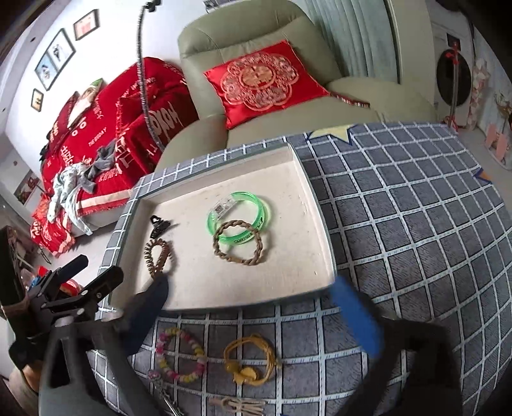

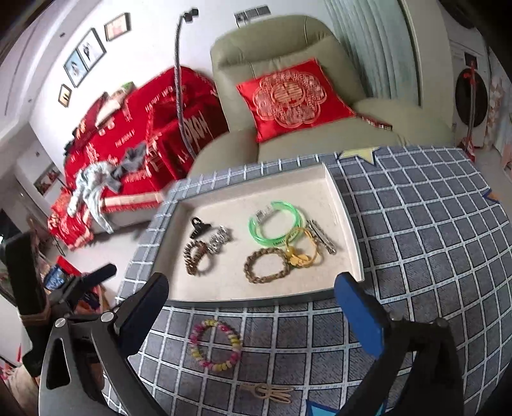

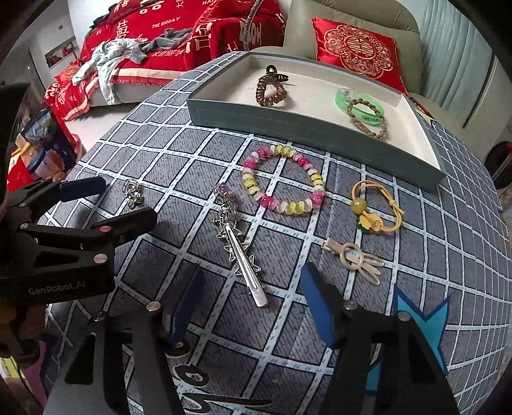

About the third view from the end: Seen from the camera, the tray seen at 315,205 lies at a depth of twenty centimetres.
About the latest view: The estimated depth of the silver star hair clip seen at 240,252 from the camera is thirteen centimetres.
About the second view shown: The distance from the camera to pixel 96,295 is sixty-two centimetres.
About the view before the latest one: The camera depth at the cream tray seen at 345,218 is twenty-three centimetres.
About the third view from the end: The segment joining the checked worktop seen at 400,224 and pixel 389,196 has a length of four centimetres.
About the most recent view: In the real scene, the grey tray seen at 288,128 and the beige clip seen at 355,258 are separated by thirteen centimetres, point to point.
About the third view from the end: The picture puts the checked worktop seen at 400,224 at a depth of eighteen centimetres.
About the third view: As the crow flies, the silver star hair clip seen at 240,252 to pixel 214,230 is three centimetres.
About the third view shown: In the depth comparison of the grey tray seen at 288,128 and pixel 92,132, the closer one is the grey tray seen at 288,128.
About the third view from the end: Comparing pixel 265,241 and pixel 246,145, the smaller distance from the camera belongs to pixel 265,241.
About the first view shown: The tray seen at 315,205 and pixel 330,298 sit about ten centimetres from each other.
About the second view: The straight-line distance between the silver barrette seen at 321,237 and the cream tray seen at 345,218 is four centimetres.
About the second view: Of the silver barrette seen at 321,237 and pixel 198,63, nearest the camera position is the silver barrette seen at 321,237.
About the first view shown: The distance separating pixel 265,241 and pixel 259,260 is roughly two centimetres.
